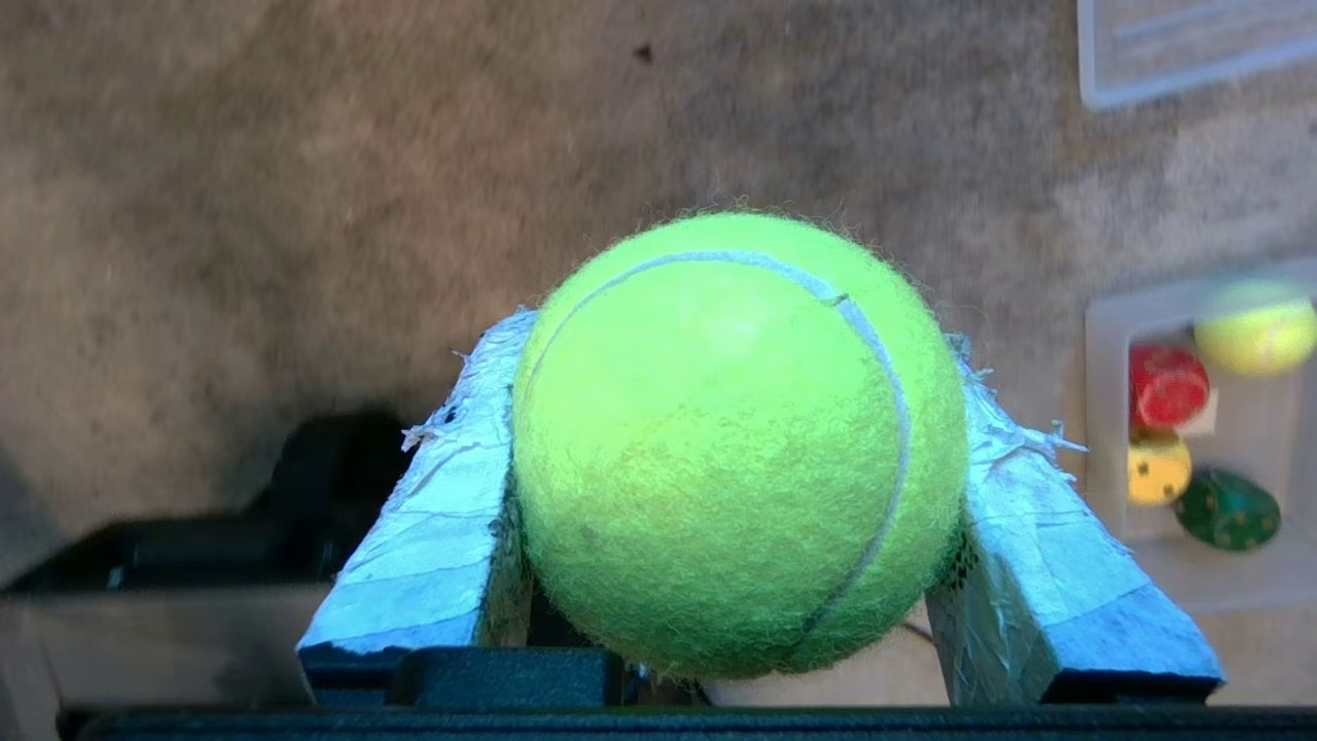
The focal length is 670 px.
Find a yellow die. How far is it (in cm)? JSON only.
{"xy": [1159, 465], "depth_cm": 51.7}
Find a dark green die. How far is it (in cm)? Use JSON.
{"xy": [1227, 509], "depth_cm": 53.2}
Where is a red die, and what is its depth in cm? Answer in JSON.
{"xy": [1168, 384], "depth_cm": 48.8}
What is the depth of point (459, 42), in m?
0.48
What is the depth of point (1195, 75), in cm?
44.4
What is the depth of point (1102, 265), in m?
0.50
